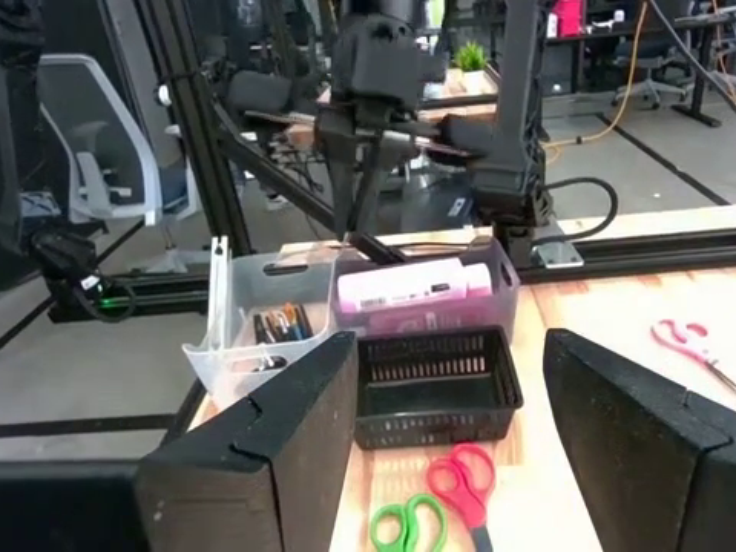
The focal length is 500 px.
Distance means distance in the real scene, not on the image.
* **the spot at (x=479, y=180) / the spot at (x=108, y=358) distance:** 202 cm
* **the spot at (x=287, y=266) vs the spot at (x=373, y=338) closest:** the spot at (x=373, y=338)
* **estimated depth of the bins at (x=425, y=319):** 52 cm
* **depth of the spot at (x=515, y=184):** 55 cm
